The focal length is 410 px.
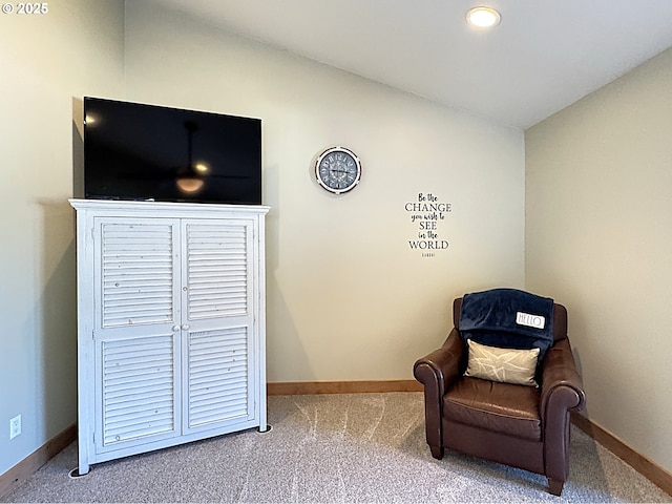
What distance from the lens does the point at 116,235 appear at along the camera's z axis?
2.40 m

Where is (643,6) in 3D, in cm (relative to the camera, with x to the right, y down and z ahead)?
(143, -115, 190)

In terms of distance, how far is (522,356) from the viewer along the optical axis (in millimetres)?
2643

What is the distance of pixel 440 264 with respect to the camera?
3.65 m

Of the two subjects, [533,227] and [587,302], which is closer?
[587,302]

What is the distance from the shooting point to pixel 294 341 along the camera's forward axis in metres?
3.54

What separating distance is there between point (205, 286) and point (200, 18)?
2.23 m

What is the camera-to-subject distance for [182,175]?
273 cm

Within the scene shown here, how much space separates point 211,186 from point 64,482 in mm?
1924

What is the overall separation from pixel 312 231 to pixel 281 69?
1.40 metres

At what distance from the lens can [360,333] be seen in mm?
3611

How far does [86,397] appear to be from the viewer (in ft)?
7.71

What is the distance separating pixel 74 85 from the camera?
271cm

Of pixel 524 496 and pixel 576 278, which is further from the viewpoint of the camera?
pixel 576 278

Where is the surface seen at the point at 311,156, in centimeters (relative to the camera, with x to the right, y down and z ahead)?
(-21, -82, 352)

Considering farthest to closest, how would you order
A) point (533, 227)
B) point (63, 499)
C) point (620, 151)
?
point (533, 227), point (620, 151), point (63, 499)

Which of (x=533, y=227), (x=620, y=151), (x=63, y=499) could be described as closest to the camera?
(x=63, y=499)

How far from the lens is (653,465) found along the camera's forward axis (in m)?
2.26

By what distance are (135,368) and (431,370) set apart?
5.86 feet

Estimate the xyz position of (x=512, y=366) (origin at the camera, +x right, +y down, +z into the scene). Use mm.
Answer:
(1141, 742, 2625)

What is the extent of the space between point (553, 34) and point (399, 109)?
150 cm

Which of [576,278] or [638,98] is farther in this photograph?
[576,278]

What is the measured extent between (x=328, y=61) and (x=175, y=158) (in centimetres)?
158
